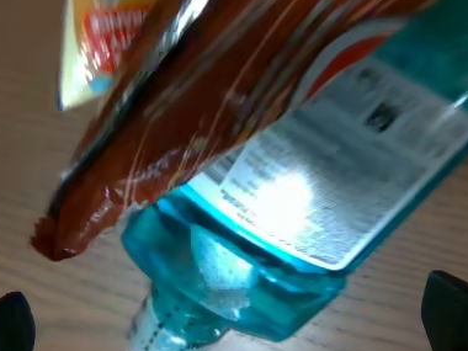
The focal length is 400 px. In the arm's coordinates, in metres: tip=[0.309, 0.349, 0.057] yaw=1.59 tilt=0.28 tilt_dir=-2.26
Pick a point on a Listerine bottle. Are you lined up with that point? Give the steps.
Listerine bottle: at (251, 242)
Where the gripper would land: (232, 269)
Gap right in the picture ≈ 0.005 m
Gap up in the picture ≈ 0.009 m
Picture right, in the arm's axes = (cos(yaw), sin(yaw)) = (cos(1.59), sin(1.59)) = (-0.019, 1.000)
Picture up, in the arm's axes = (-sin(yaw), cos(yaw)) = (-1.000, -0.019)
Move = gap right × picture right + gap up × picture up = 0.005 × (-0.019, 1.000) + 0.009 × (-1.000, -0.019) = (-0.009, 0.005) m
Goal = tip + move = (0.309, 0.349) + (-0.009, 0.005) = (0.300, 0.354) m
Distance to move = √((-0.009)² + 0.005²) = 0.010 m
Lined up (within 0.02 m)? 0.010 < 0.02, so yes
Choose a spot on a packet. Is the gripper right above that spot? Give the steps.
Packet: at (274, 27)
Where the gripper would land: (232, 269)
Gap right in the picture ≈ 0.010 m
Gap up in the picture ≈ 0.066 m
Picture right, in the arm's axes = (cos(yaw), sin(yaw)) = (cos(1.59), sin(1.59)) = (-0.019, 1.000)
Picture up, in the arm's axes = (-sin(yaw), cos(yaw)) = (-1.000, -0.019)
Move = gap right × picture right + gap up × picture up = 0.010 × (-0.019, 1.000) + 0.066 × (-1.000, -0.019) = (-0.066, 0.009) m
Goal = tip + move = (0.309, 0.349) + (-0.066, 0.009) = (0.243, 0.358) m
Distance to move = √((-0.066)² + 0.009²) = 0.067 m
Lined up (within 0.02 m)? 0.067 ≥ 0.02, so no
